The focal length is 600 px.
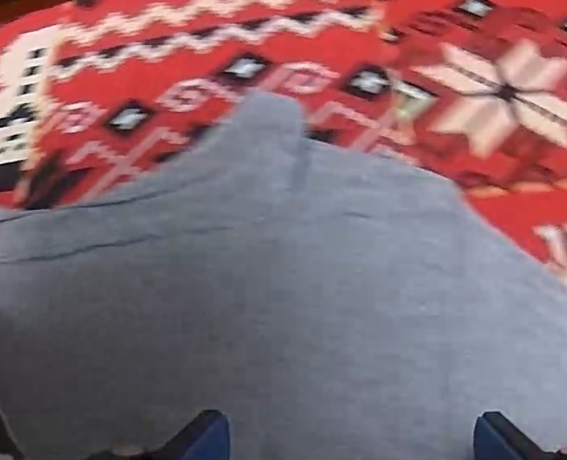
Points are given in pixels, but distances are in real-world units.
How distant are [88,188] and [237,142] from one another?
92 mm

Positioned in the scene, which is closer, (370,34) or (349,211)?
(349,211)

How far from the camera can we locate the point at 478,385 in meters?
0.233

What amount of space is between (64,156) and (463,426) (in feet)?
0.875

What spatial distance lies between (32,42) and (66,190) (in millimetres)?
152

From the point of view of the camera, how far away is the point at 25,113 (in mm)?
368

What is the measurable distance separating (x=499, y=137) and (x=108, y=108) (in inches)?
9.07

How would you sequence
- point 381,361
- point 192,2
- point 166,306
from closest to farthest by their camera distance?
point 381,361 < point 166,306 < point 192,2

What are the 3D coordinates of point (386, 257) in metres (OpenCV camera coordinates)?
(0.046, 0.012, 0.266)

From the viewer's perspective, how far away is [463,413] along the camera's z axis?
22.8 centimetres

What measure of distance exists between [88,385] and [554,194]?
9.64 inches

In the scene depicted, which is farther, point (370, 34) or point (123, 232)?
point (370, 34)

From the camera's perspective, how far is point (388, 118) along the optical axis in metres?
0.317

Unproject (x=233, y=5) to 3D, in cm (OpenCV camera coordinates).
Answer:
(-3.6, -15.1, 38.2)

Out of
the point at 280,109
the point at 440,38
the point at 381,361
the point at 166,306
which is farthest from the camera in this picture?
the point at 440,38

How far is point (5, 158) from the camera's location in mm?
352

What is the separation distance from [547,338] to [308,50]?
216mm

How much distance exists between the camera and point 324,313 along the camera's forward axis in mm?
260

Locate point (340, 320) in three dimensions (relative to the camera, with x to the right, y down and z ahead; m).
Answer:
(0.024, 0.039, 0.257)

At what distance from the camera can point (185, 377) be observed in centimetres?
25.5

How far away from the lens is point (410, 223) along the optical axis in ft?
0.892

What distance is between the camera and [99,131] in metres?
0.347

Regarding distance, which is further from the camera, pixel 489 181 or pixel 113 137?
pixel 113 137
